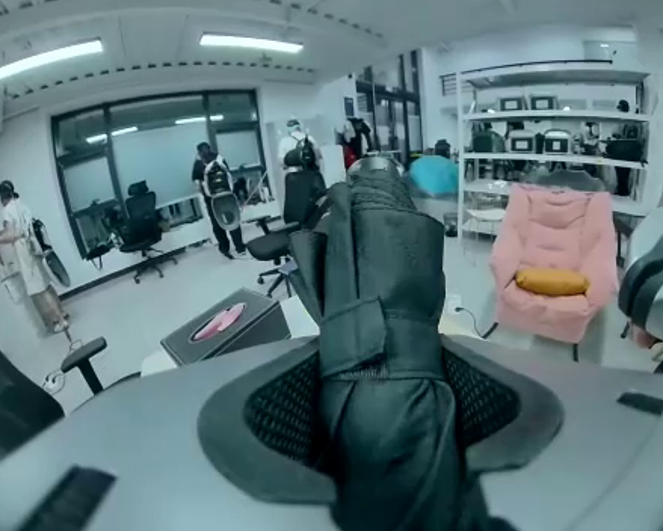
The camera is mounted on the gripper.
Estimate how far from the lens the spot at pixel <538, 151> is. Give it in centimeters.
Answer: 147.9 centimeters, roughly.
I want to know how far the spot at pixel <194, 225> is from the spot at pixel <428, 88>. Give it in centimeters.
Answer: roughly 723.3 centimeters
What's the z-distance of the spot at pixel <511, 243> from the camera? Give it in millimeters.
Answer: Roughly 995 millimeters.
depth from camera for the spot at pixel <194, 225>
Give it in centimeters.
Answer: Approximately 362.0 centimeters.
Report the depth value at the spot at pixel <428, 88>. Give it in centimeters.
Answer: About 526.4 centimeters from the camera.
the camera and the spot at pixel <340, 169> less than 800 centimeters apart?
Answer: yes
